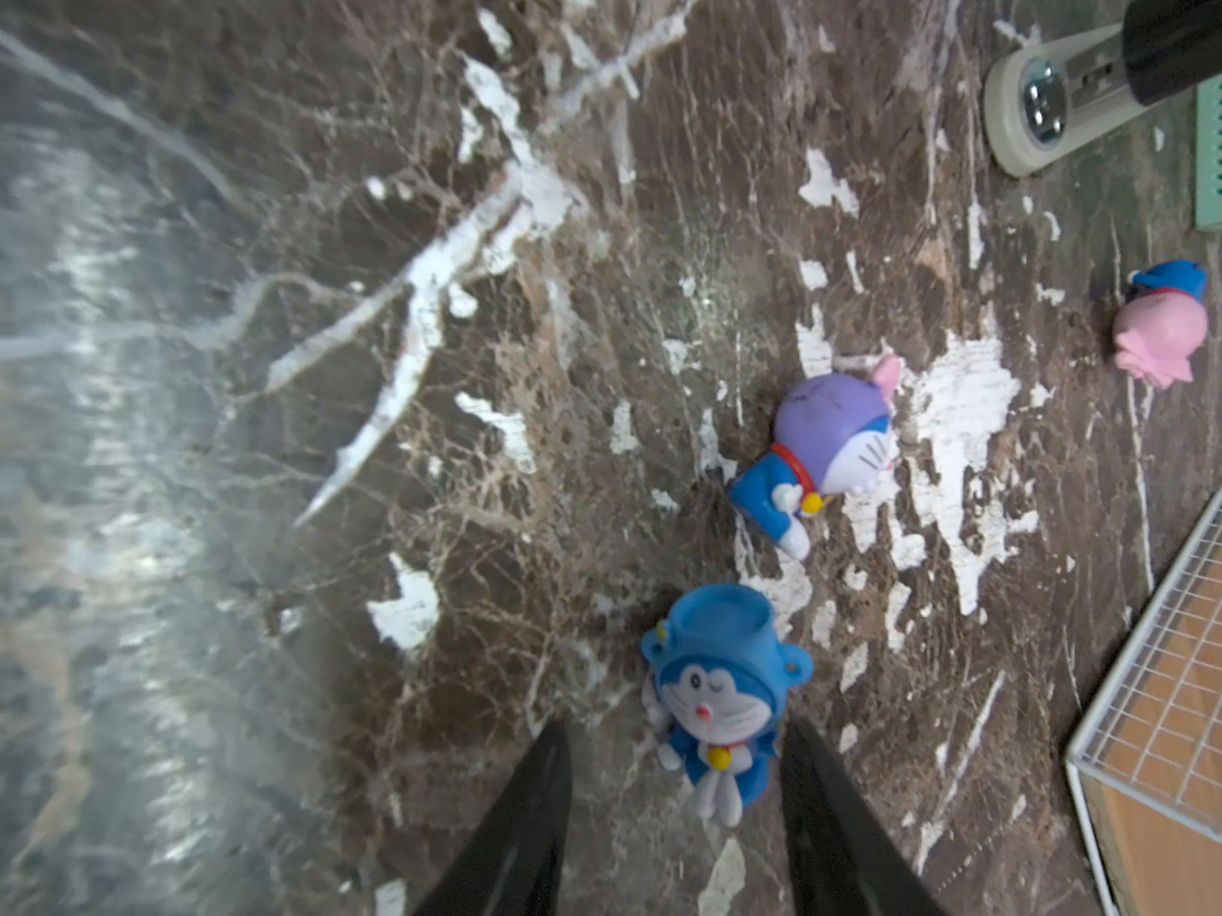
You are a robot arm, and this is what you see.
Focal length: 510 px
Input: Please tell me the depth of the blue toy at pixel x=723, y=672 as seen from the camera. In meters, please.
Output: around 0.10 meters
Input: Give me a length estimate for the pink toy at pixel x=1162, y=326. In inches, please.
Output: around 2 inches
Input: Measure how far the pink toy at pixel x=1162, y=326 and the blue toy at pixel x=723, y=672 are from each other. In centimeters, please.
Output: around 23 centimeters
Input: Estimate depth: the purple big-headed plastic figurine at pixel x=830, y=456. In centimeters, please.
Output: around 12 centimeters
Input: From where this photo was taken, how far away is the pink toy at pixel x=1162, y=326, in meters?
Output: around 0.20 meters
